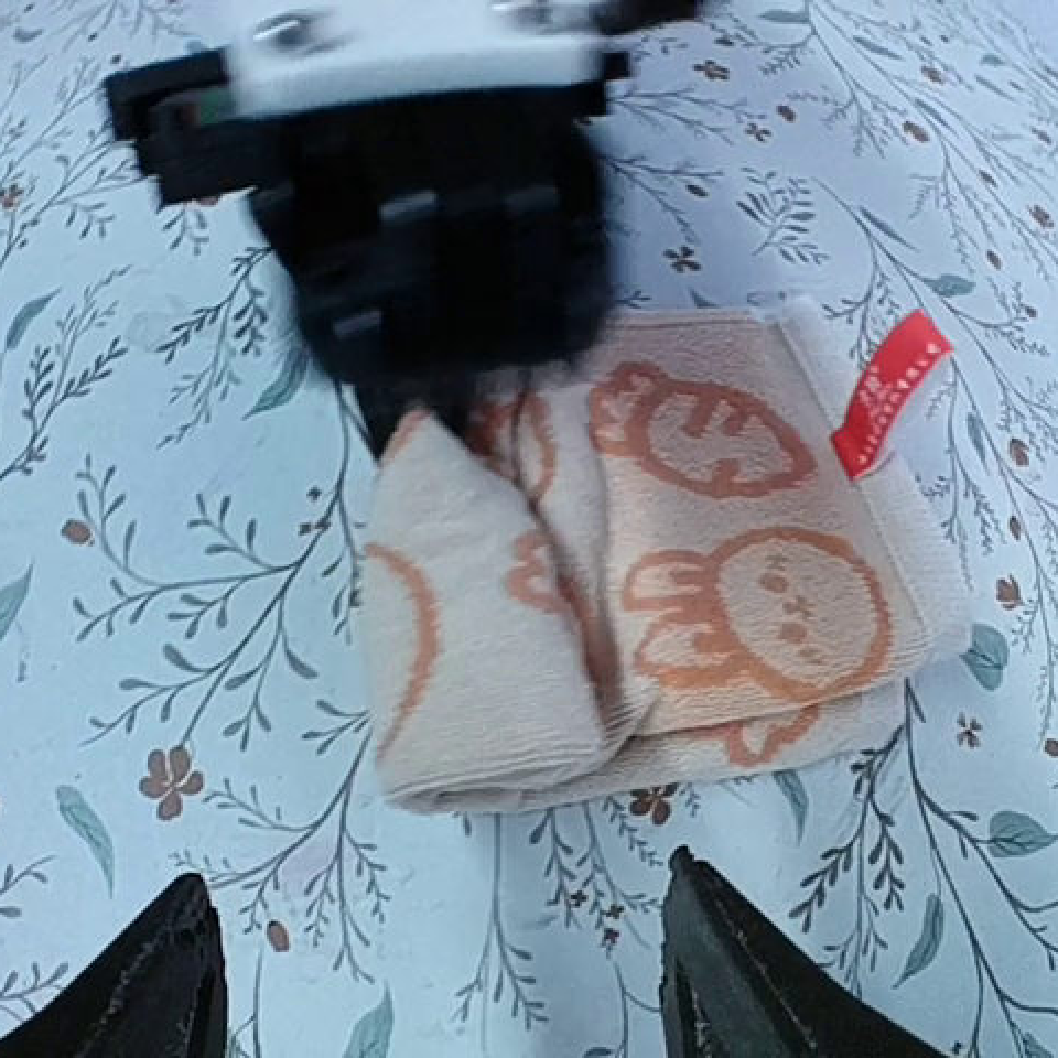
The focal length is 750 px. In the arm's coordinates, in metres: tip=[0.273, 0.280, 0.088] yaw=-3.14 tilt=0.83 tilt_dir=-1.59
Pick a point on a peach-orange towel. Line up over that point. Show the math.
Peach-orange towel: pixel (633, 589)
Where the gripper would land: (437, 869)
Offset right in the picture ≈ 0.048 m
Offset up in the picture ≈ 0.065 m
Picture right, in the arm's axes = (cos(yaw), sin(yaw)) = (cos(-3.14), sin(-3.14)) = (-1.000, -0.002)
Picture up, in the arm's axes = (-sin(yaw), cos(yaw)) = (0.002, -1.000)
Move = offset right × picture right + offset up × picture up = 0.048 × (-1.000, -0.002) + 0.065 × (0.002, -1.000) = (-0.048, -0.065) m
Goal = tip + move = (0.273, 0.280) + (-0.048, -0.065) = (0.225, 0.215) m
Distance to move = √((-0.048)² + (-0.065)²) = 0.081 m
Lined up already (within 0.02 m)? 0.081 ≥ 0.02, so no
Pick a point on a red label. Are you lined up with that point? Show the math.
Red label: pixel (911, 351)
Where the gripper would land: (437, 869)
Offset right in the picture ≈ 0.111 m
Offset up in the picture ≈ 0.104 m
Picture right, in the arm's axes = (cos(yaw), sin(yaw)) = (cos(-3.14), sin(-3.14)) = (-1.000, -0.002)
Picture up, in the arm's axes = (-sin(yaw), cos(yaw)) = (0.002, -1.000)
Move = offset right × picture right + offset up × picture up = 0.111 × (-1.000, -0.002) + 0.104 × (0.002, -1.000) = (-0.111, -0.104) m
Goal = tip + move = (0.273, 0.280) + (-0.111, -0.104) = (0.162, 0.176) m
Distance to move = √((-0.111)² + (-0.104)²) = 0.152 m
Lined up (within 0.02 m)? 0.152 ≥ 0.02, so no
